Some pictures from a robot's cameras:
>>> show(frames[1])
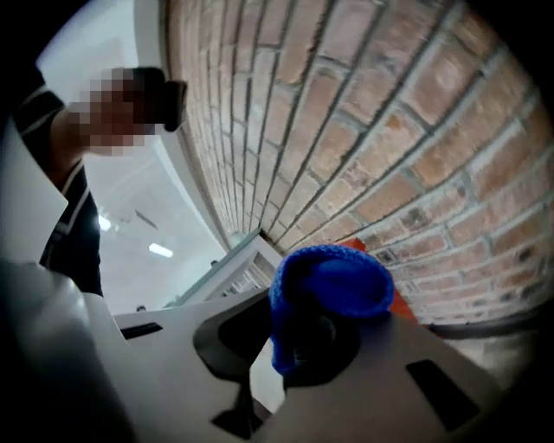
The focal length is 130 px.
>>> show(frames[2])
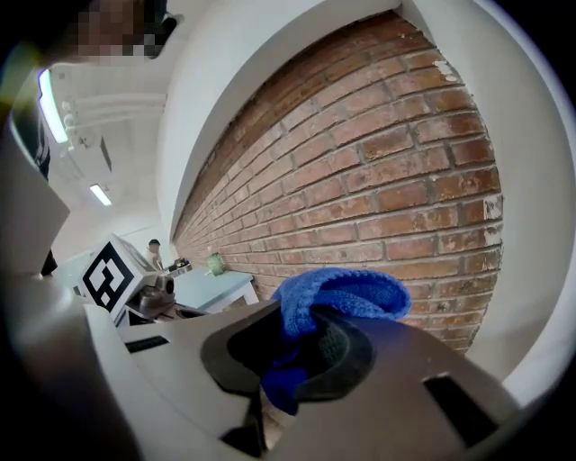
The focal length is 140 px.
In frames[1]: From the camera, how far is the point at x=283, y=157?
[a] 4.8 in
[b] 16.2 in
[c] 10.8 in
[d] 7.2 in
[c] 10.8 in
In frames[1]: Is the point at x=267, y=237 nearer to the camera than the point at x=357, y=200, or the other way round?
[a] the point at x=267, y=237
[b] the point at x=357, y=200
[b] the point at x=357, y=200
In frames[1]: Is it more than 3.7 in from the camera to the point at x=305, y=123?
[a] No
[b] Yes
[b] Yes
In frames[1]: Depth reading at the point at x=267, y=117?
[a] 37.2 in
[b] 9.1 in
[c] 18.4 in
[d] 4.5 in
[b] 9.1 in
